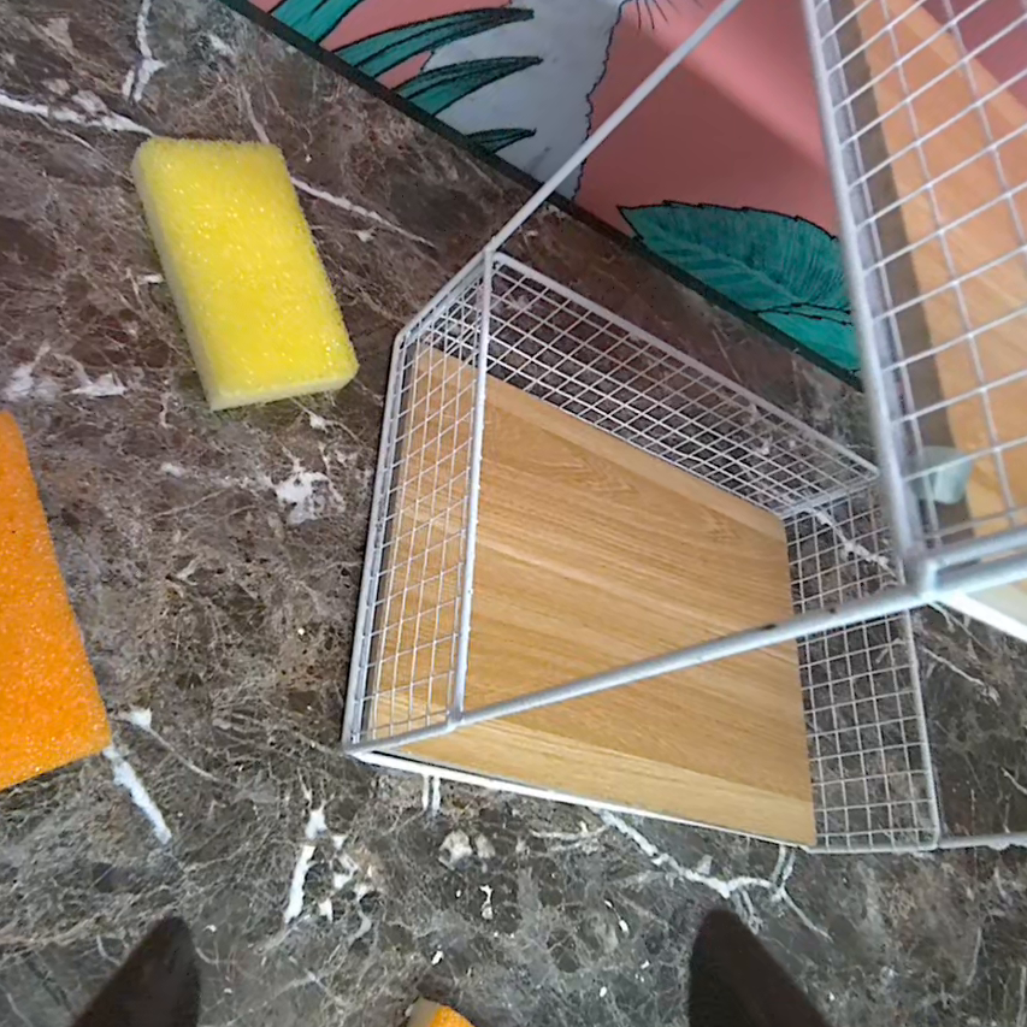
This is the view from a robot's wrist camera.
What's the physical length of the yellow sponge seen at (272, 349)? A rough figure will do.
117 millimeters
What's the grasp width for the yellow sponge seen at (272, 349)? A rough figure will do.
69 millimeters
